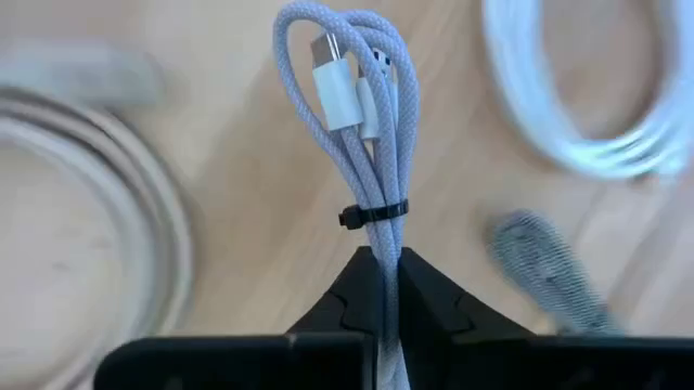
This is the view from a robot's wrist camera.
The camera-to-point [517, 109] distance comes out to 17.0 centimetres.
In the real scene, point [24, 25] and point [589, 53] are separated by 26.0 centimetres, point to point.
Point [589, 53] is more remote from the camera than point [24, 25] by 6.1 centimetres.
